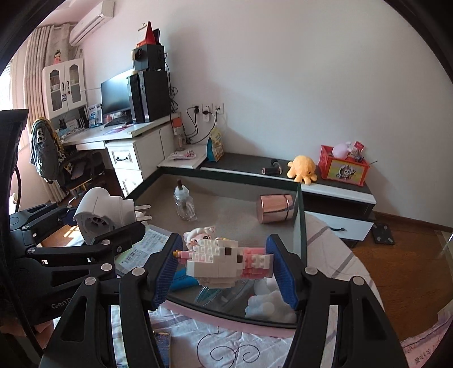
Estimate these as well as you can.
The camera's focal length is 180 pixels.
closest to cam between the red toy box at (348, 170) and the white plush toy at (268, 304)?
white plush toy
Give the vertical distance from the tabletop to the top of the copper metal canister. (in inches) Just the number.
1.5
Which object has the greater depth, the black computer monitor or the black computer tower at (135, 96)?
black computer monitor
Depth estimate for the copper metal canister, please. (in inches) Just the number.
10.2
